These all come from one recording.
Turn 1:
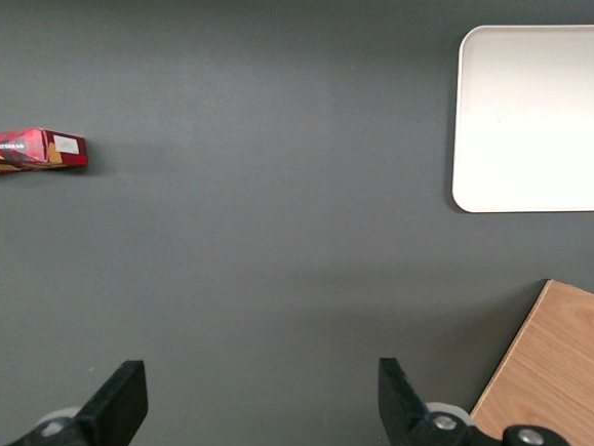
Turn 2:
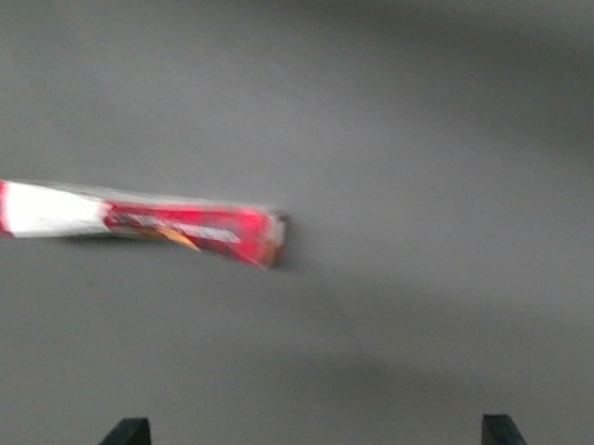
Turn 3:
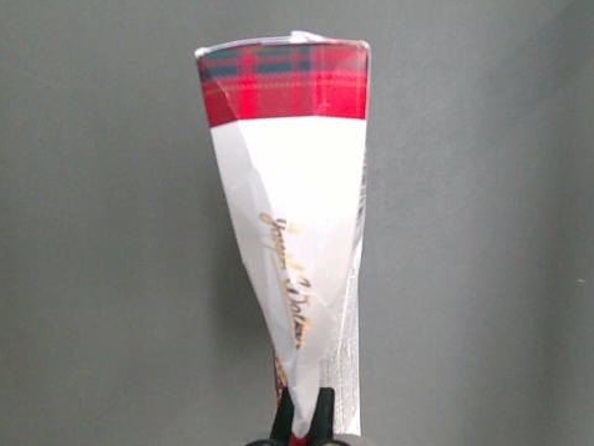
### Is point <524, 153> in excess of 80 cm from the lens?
nope

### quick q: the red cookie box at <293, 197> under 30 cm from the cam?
yep

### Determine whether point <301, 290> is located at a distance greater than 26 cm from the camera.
nope

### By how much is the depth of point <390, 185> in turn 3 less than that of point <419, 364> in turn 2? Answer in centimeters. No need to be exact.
7 cm

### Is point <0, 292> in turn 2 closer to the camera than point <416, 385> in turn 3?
nope

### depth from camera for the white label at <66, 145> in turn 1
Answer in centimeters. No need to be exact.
about 52 cm

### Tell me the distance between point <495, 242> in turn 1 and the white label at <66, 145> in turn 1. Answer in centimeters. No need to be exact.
about 64 cm

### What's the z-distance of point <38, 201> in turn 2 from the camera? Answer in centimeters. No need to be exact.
about 44 cm

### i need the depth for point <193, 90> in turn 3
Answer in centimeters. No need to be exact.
about 47 cm

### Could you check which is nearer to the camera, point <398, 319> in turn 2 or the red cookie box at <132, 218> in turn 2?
the red cookie box at <132, 218> in turn 2

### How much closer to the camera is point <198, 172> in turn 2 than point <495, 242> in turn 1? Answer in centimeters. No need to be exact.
9 cm

